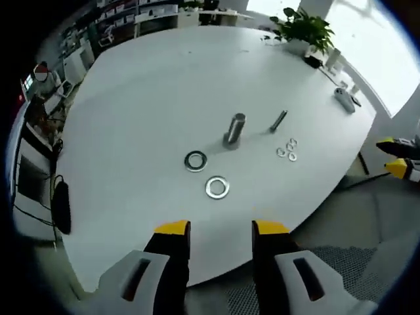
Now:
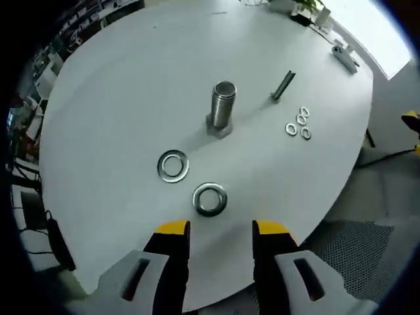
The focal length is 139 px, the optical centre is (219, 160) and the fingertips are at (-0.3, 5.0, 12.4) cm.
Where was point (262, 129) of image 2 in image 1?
[259, 149]
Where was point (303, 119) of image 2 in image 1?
[292, 147]
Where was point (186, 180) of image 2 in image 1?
[203, 171]
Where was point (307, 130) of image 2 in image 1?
[293, 155]
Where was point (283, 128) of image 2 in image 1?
[275, 151]
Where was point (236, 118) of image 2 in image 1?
[243, 138]
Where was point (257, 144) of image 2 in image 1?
[255, 158]
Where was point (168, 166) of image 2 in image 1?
[193, 160]
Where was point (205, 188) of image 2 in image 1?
[216, 180]
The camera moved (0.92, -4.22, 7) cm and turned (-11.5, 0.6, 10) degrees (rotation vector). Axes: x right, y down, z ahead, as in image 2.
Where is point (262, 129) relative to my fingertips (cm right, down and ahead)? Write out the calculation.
Match in image 1: (259, 149)
Lens distortion: small
With the camera's turn undone = (259, 149) rotated by (11.5, -0.6, -10) degrees = (254, 113)
Disparity in y = 113 - 129 = -16 px
Pixels from centre = 113 - 160 = -47 px
Depth = (focal length * move down - pixels from centre * move ahead) / disparity = (139 * (-4.22) - (-47) * 7) / (-16) = (-586.58 - (-329)) / (-16) = -257.58 / (-16) = 16.1 cm
Right of the camera ~ 5.2 cm
Down from the camera ~ -3.7 cm
Offset = (right, down, depth) - fingertips = (5.2, -3.7, 16.1) - (-0.3, 5.0, 12.4) = (5.5, -8.7, 3.7) cm
Between the fingers? no
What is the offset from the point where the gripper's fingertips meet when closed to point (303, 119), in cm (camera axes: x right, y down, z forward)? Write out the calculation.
Match in image 1: (292, 147)
Lens distortion: too large to triangulate
Depth ~ 17.8 cm
Right of the camera ~ 12.9 cm
Down from the camera ~ -6.2 cm
Offset = (right, down, depth) - fingertips = (12.9, -6.2, 17.8) - (-0.3, 5.0, 12.4) = (13.2, -11.2, 5.4) cm
Between the fingers? no
